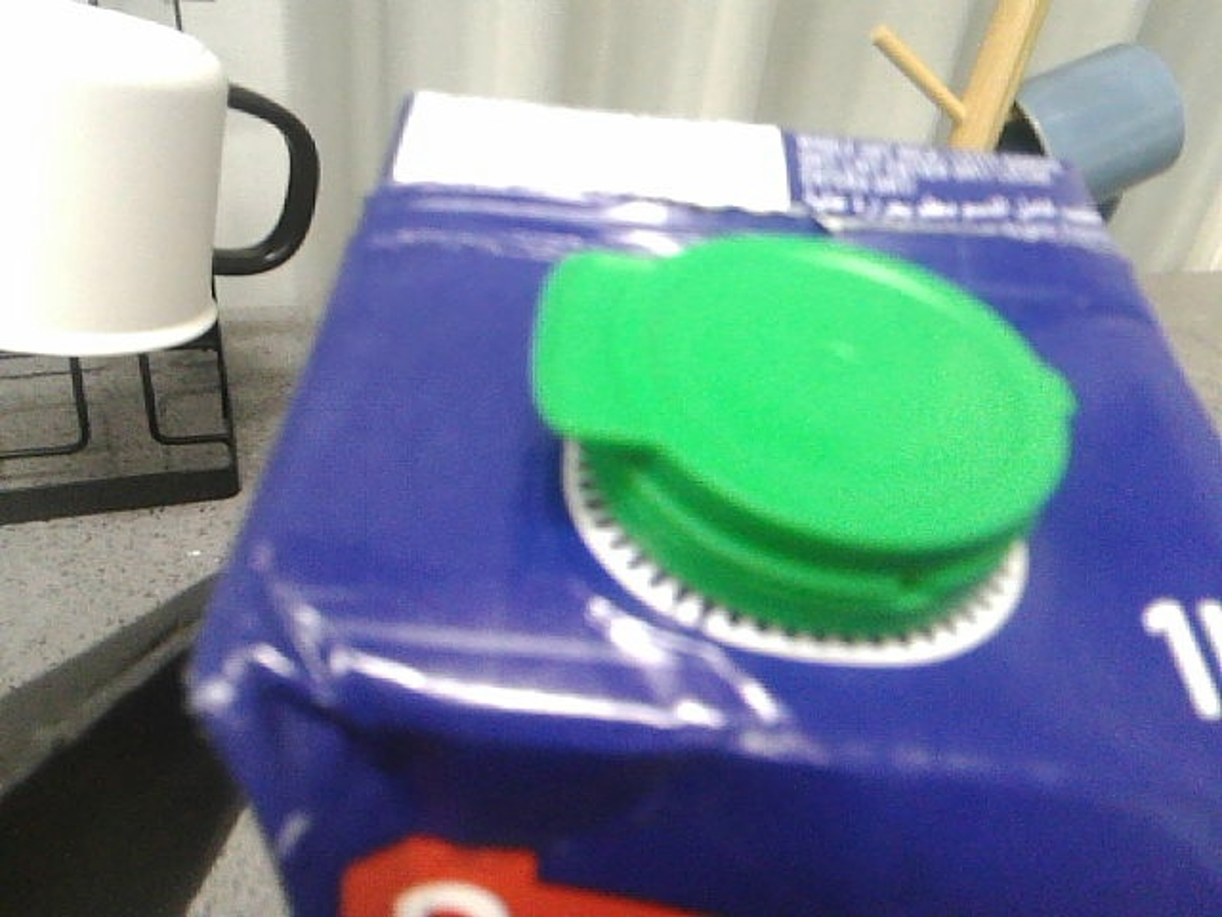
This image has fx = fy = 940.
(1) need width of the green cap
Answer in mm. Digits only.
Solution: 32
